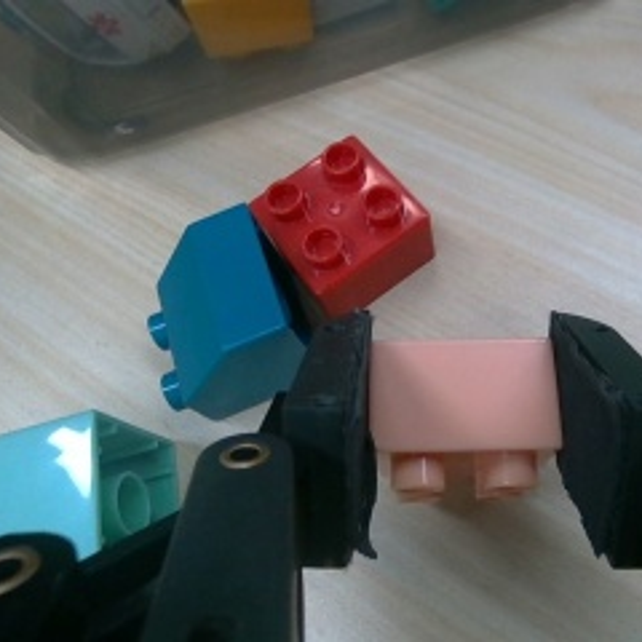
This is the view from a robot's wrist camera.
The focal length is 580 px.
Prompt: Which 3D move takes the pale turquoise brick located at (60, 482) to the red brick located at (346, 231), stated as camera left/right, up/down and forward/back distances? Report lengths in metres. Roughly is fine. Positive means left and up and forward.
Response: -0.05, 0.05, 0.03

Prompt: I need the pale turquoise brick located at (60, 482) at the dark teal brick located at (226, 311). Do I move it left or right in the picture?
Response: right

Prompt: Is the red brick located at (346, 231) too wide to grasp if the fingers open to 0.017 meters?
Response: yes

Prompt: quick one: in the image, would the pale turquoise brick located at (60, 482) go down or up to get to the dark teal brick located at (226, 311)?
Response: up

